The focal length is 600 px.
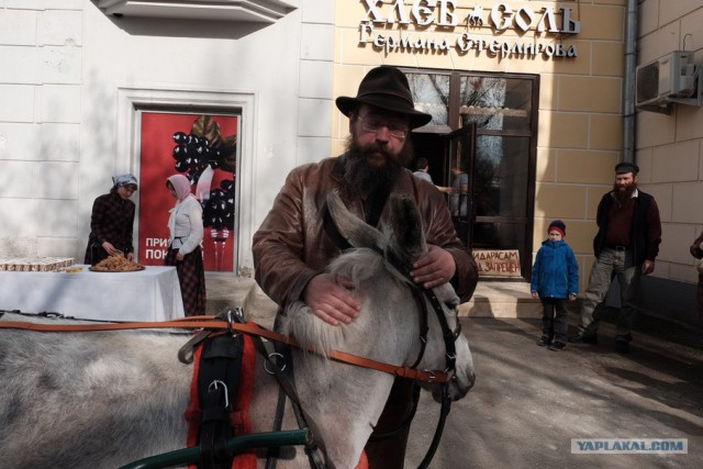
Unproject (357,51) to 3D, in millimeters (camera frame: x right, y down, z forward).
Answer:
(91, -2761, 8969)

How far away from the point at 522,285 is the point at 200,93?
18.6 ft

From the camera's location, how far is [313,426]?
1654 millimetres

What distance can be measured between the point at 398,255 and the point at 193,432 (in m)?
0.77

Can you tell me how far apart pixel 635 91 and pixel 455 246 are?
7.74m

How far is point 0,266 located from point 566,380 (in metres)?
5.33

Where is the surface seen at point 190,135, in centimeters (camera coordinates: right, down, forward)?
(-242, -149, 896)

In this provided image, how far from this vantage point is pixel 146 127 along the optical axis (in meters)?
8.95

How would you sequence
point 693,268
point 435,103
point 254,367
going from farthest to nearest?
point 435,103
point 693,268
point 254,367

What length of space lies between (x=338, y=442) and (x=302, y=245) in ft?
2.75

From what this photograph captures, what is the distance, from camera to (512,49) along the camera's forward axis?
357 inches

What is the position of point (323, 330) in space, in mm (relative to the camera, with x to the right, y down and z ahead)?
(-82, 279, 1741)

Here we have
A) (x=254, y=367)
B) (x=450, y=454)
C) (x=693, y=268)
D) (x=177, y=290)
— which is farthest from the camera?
(x=693, y=268)

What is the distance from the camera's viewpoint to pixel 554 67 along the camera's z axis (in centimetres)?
920

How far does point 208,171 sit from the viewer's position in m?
8.99

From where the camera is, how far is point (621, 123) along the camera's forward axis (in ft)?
30.5

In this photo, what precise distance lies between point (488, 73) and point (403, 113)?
24.3 feet

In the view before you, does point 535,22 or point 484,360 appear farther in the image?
point 535,22

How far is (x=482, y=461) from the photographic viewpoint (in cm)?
404

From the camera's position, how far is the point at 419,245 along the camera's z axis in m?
1.81

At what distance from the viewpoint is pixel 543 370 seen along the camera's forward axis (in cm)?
617

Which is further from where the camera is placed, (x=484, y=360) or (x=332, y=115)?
(x=332, y=115)

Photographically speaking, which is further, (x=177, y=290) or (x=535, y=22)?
(x=535, y=22)
